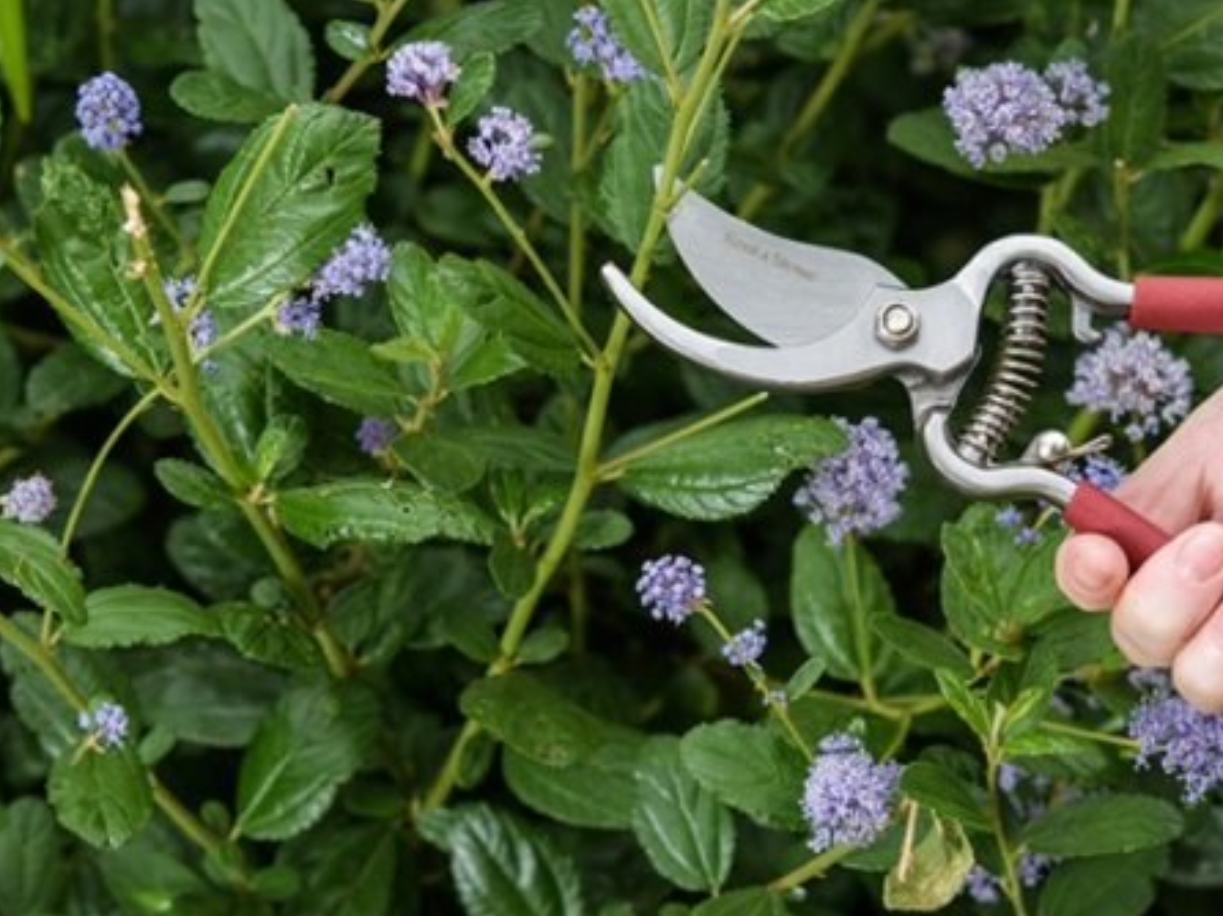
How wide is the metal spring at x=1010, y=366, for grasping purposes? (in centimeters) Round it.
Around 1 cm, I'd say.
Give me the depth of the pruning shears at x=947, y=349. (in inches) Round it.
38 in, roughly.
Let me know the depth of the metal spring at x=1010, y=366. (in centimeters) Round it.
It's 96 cm away.
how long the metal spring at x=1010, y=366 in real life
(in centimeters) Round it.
5 cm.
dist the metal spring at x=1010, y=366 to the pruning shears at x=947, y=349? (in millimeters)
That's roughly 15 mm.
